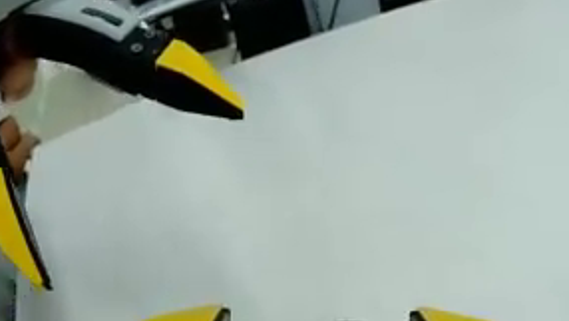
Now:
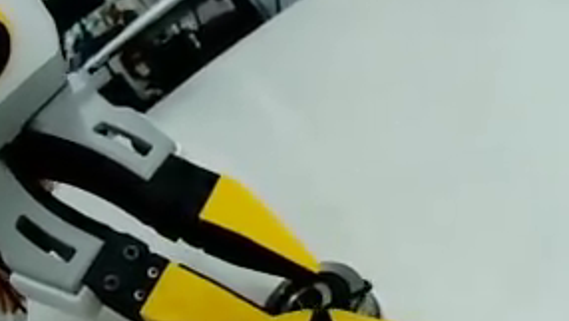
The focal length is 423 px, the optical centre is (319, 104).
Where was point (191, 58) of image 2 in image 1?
[216, 23]
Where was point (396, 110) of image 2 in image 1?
[433, 183]
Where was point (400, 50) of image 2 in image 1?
[446, 120]
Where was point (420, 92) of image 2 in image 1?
[458, 173]
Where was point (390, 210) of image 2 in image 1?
[411, 280]
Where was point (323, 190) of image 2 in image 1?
[351, 239]
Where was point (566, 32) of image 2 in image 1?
out of view
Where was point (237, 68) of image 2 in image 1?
[279, 73]
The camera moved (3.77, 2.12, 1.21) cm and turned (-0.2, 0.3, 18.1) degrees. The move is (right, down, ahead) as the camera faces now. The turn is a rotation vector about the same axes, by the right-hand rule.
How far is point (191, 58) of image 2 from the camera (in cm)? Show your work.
Same point in image 1: (216, 23)
Lens distortion: small
Without the rotation = (216, 23) rotated by (0.2, -0.3, -18.1) degrees = (193, 58)
Shift in x = 193 − 191 = 2 px, too small to triangulate
Estimated depth ≈ 313.3 cm
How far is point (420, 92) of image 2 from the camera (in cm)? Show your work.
Same point in image 1: (458, 173)
Lens distortion: too large to triangulate
Estimated depth ≈ 25.8 cm
